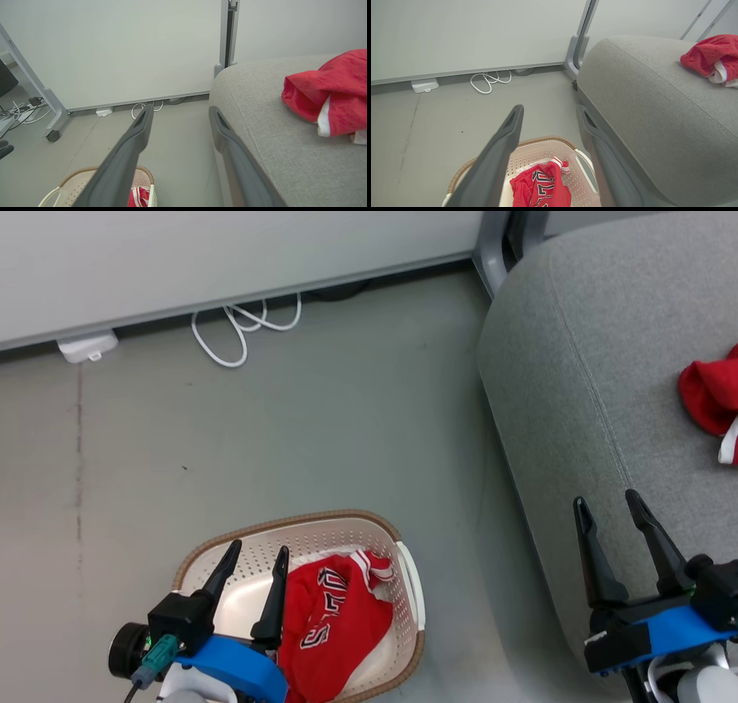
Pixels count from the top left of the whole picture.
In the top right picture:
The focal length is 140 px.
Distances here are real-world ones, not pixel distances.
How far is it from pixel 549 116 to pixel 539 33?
38.7 centimetres

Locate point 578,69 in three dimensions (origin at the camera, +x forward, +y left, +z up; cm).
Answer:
(86.0, -14.6, 18.5)

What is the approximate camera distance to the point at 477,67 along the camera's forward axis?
0.63 m

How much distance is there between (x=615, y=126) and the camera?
0.46 meters

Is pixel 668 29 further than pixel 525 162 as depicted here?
Yes

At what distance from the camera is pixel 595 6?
677 millimetres

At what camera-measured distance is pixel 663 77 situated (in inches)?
13.69

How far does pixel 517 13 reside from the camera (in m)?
0.55

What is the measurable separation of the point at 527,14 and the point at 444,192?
662mm

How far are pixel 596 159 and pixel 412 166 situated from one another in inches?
22.45

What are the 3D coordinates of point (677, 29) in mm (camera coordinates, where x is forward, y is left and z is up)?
(1117, -1022, 593)

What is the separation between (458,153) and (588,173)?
415 millimetres

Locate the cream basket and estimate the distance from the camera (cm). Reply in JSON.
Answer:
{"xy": [537, 146], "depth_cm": 37.1}

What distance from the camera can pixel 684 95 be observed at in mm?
310

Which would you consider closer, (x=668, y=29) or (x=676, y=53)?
(x=676, y=53)

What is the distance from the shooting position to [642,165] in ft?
1.29

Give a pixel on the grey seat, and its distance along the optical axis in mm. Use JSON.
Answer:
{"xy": [643, 95], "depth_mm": 369}

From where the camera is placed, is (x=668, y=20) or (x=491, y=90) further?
(x=668, y=20)

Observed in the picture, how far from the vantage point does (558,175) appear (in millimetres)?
321
